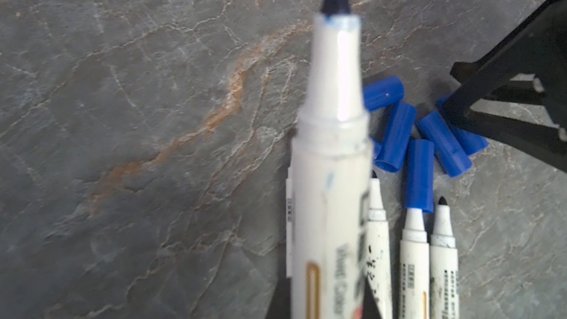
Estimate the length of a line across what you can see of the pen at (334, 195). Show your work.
True span ≈ 1.3 cm
Edge pixels: (288, 193), (365, 198)
Span in the image = √((365 - 288)² + (198 - 193)²) = 77 px
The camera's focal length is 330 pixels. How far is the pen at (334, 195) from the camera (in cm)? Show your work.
Depth = focal length · true span / span in the image = 330 · 1.3 / 77 = 5.6 cm
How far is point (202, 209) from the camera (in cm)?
14.7
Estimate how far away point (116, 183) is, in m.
0.141
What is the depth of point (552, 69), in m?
0.113
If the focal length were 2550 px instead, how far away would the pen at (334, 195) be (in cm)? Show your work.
Depth = focal length · true span / span in the image = 2550 · 1.3 / 77 = 43.1 cm
